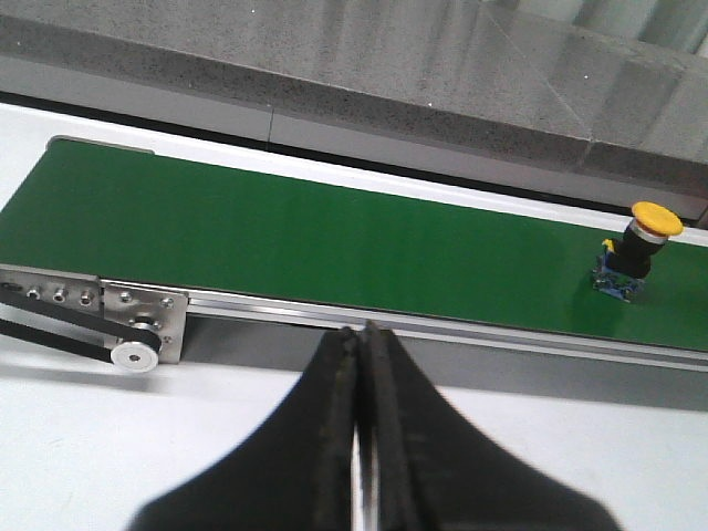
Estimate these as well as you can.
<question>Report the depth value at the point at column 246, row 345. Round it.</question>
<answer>It's roughly 41 centimetres from the lens.</answer>
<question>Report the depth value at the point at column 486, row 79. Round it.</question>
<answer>It's roughly 74 centimetres from the lens.</answer>
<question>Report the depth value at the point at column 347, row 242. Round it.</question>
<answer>It's roughly 42 centimetres from the lens.</answer>
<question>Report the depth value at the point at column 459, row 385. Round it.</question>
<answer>It's roughly 43 centimetres from the lens.</answer>
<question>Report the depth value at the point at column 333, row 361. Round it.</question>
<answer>It's roughly 10 centimetres from the lens.</answer>
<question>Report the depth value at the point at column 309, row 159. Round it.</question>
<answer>It's roughly 64 centimetres from the lens.</answer>
